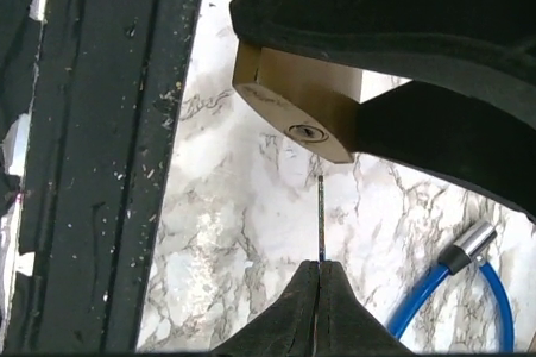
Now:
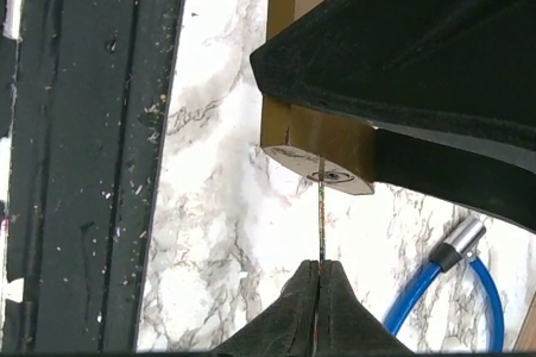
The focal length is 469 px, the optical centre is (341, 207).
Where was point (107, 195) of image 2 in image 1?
[119, 176]
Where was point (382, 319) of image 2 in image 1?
[385, 320]
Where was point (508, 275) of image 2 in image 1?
[519, 283]
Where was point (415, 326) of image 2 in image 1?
[421, 329]
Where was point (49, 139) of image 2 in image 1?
[66, 118]
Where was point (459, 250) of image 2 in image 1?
[468, 253]
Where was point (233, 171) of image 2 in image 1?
[243, 160]
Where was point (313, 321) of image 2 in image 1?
on the gripper
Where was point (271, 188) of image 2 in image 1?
[280, 179]
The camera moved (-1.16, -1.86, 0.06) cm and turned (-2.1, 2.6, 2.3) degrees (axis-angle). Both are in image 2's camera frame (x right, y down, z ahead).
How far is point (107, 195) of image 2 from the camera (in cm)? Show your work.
Match in image 1: (119, 176)
Lens distortion: small
Without the rotation = (119, 176) rotated by (2.1, -2.6, -2.3) degrees = (90, 167)
Shift in y = 167 - 195 = -28 px
Pixels from centre = 167 - 207 = -40 px
Depth = (focal length · move down - pixels from centre · move ahead) / shift = (469 · (-1.86) - (-40) · 0.06) / (-28) = (-872.34 - (-2.4)) / (-28) = -869.94 / (-28) = 31.1 cm
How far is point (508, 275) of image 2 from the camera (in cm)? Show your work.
Match in image 1: (519, 283)
Lens distortion: small
Without the rotation = (519, 283) rotated by (2.1, -2.6, -2.3) degrees = (497, 258)
Shift in y = 258 - 275 = -17 px
Pixels from centre = 258 - 207 = 51 px
Depth = (focal length · move down - pixels from centre · move ahead) / shift = (469 · (-1.86) - 51 · 0.06) / (-17) = (-872.34 - 3.06) / (-17) = -875.4 / (-17) = 51.5 cm
